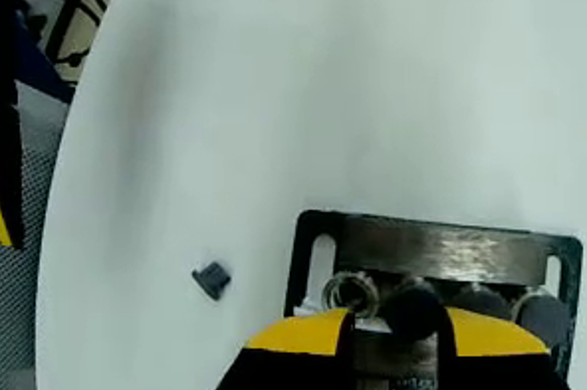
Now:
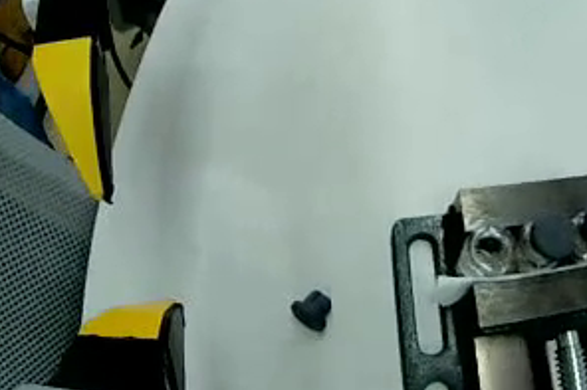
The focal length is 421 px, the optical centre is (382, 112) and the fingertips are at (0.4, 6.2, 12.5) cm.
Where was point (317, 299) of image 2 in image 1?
[215, 272]
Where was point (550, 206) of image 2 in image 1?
[449, 262]
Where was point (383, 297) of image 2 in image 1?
[275, 286]
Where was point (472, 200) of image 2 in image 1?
[360, 233]
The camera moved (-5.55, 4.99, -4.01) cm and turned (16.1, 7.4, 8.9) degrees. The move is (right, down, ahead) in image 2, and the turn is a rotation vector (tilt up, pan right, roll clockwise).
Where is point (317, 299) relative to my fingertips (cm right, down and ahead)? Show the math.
Match in image 1: (215, 272)
Lens distortion: too large to triangulate
Depth by eye ≈ 18.0 cm
Right of the camera ≈ -3.0 cm
Down from the camera ≈ 8.7 cm
From the fingertips = (right, down, depth) - fingertips = (-3.0, 8.7, 18.0) - (0.4, 6.2, 12.5) = (-3.4, 2.5, 5.5) cm
Between the fingers? no
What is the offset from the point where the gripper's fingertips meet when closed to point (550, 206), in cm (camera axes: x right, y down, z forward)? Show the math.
Match in image 1: (449, 262)
Lens distortion: noticeable, but triangulation still works here
Corrected for the turn = (449, 262) rotated by (-16.1, -7.4, -8.9) degrees = (435, 400)
Disparity in y = 400 - 206 = 194 px
Pixels from centre = 400 - 112 = 288 px
Depth = (focal length · move down - pixels from centre · move ahead) / disparity = (421 · 4.99 - 288 · (-4.01)) / 194 = (2100.79 - (-1154.88)) / 194 = 3255.67 / 194 = 16.8 cm
Right of the camera ≈ 7.2 cm
Down from the camera ≈ 4.1 cm
From the fingertips = (right, down, depth) - fingertips = (7.2, 4.1, 16.8) - (0.4, 6.2, 12.5) = (6.8, -2.1, 4.3) cm
Between the fingers? no
